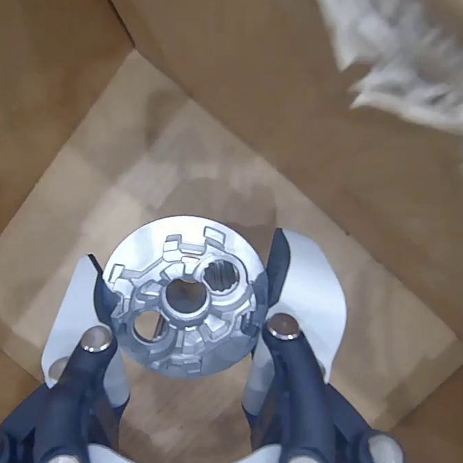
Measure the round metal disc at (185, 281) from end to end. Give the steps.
Actual span ~ 5.2 cm
Edge pixels: (176, 216), (199, 375)
Apparent span = sqrt((199 - 176)**2 + (375 - 216)**2) = 161 px
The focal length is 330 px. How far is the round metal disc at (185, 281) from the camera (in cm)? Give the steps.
Depth = focal length * actual span / apparent span = 330 * 5.2 / 161 = 10.7 cm
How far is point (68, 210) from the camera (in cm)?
21.6
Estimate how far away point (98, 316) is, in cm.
9.6
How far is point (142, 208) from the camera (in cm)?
21.2
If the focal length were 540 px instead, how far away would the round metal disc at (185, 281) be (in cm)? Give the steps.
Depth = focal length * actual span / apparent span = 540 * 5.2 / 161 = 17.4 cm
